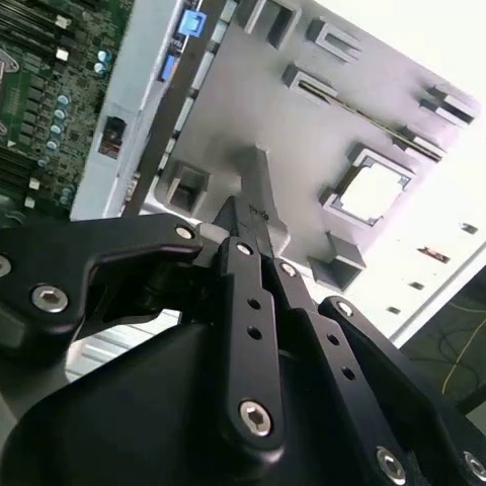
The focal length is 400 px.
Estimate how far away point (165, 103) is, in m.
0.326
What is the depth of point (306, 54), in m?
0.313
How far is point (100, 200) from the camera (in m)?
0.205
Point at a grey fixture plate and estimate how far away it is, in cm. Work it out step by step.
Pixel: (245, 106)
Edges: (206, 80), (405, 199)
Size in the image = √((405 − 206)² + (199 − 80)²) = 232 px
Physical size ≈ 21.4 cm
Distance = focal length × physical size ÷ size in the image = 400 × 21.4 ÷ 232 = 36.9 cm
